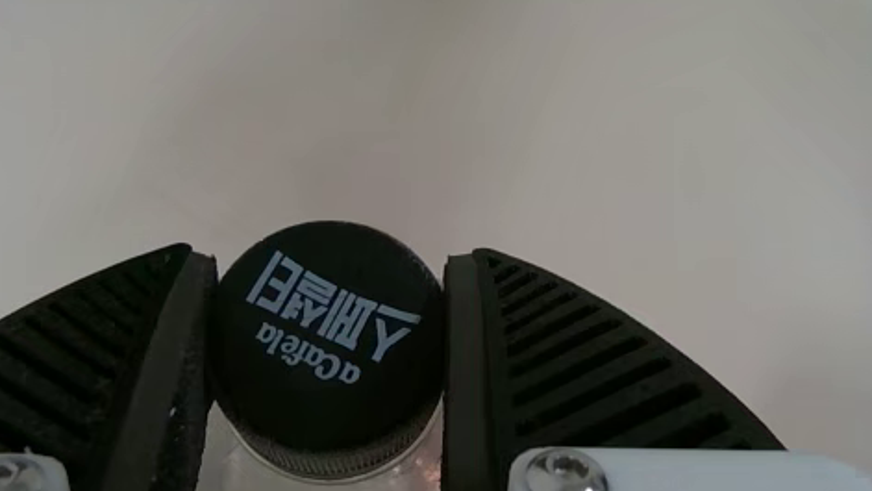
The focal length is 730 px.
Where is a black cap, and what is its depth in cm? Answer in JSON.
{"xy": [326, 358], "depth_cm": 11.2}
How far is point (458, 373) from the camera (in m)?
0.096
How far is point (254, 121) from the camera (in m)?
0.385
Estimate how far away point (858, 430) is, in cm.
30.1
